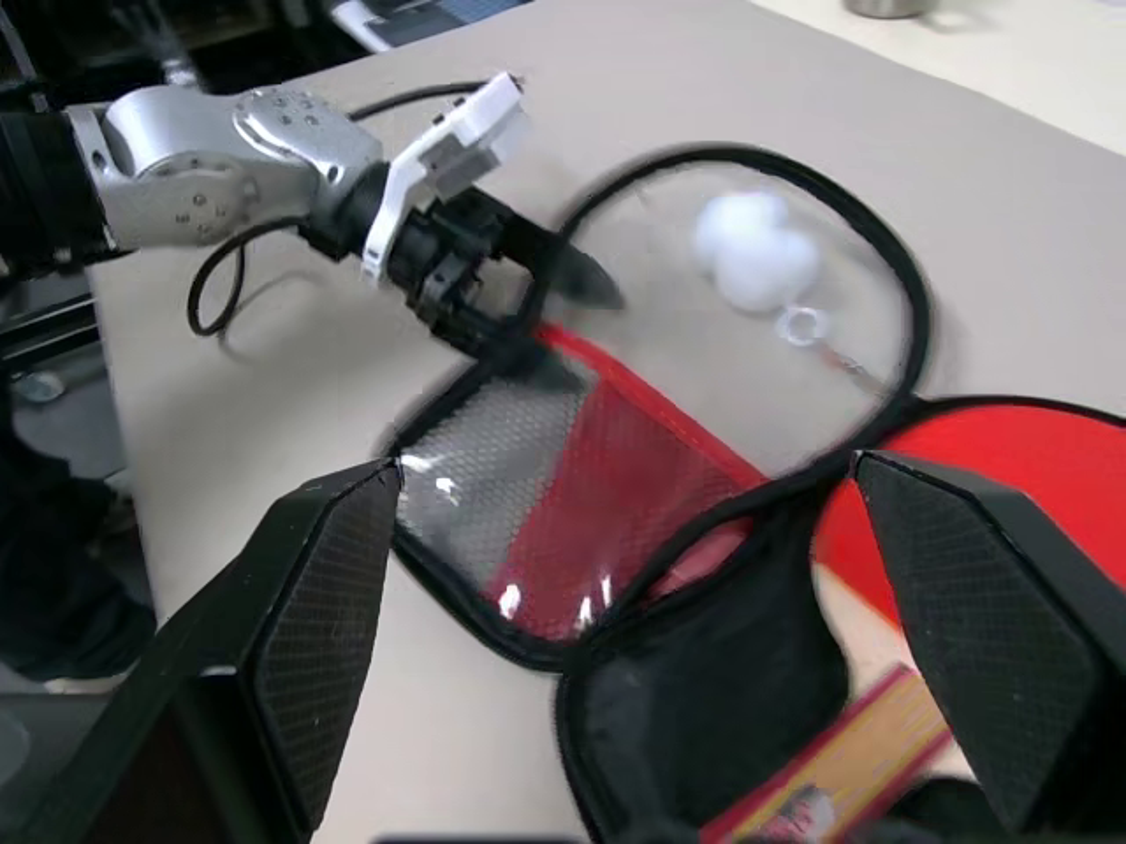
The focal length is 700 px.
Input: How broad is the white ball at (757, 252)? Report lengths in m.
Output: 0.054
